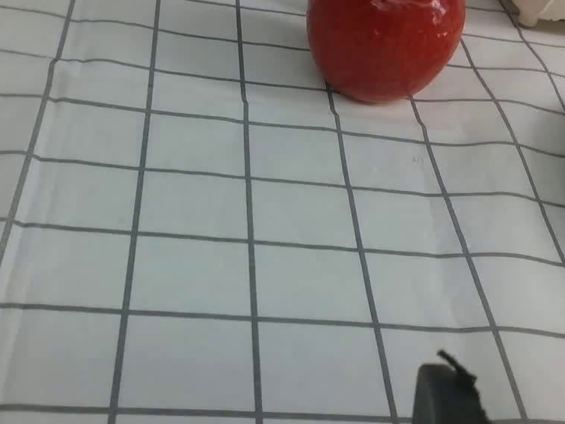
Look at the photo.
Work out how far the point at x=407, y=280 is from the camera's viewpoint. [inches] 11.2 inches
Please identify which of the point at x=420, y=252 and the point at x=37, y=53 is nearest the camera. The point at x=420, y=252
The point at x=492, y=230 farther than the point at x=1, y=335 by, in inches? 3.6 inches
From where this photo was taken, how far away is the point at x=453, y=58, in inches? 16.9 inches
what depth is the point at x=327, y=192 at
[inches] 12.3 inches
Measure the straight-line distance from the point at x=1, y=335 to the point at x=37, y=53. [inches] 6.9 inches
